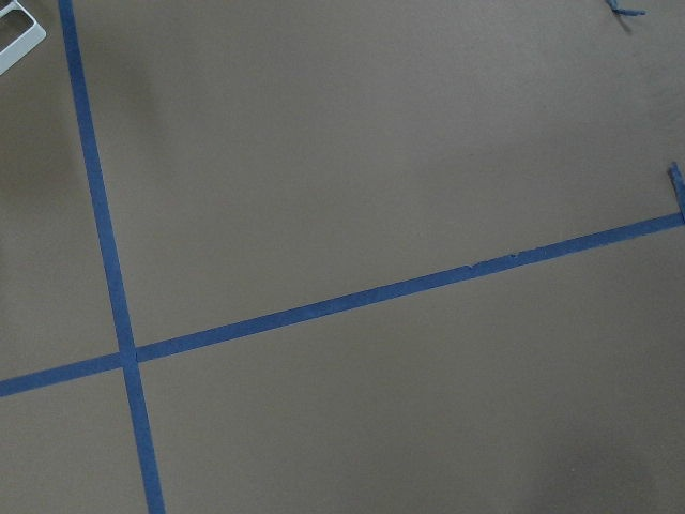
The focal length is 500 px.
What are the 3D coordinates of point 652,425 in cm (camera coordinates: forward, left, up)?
(33.3, -20.8, -11.1)

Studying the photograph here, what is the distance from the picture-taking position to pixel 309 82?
36.1cm

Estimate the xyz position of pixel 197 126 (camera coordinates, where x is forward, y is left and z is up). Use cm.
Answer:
(35.1, 10.3, 9.4)

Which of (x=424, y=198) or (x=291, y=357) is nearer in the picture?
(x=291, y=357)

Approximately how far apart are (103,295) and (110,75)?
15.7cm

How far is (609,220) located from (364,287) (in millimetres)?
183

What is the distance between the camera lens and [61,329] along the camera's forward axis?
0.32m

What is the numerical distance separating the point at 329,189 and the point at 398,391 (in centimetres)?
14.6

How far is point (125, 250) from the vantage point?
1.099ft

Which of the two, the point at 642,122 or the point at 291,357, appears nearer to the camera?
the point at 291,357

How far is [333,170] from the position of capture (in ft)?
1.15

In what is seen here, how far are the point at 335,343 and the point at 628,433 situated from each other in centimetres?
20.5

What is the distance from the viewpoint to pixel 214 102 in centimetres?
35.5

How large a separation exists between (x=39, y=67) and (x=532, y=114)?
356mm

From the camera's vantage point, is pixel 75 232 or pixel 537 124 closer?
pixel 75 232

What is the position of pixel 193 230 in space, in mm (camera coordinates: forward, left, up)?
(339, 102, 20)

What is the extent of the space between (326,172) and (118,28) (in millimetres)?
186

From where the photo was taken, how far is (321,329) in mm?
333

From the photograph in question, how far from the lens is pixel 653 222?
0.36 m

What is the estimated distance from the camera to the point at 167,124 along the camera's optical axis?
1.149 ft

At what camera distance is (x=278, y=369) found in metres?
0.33
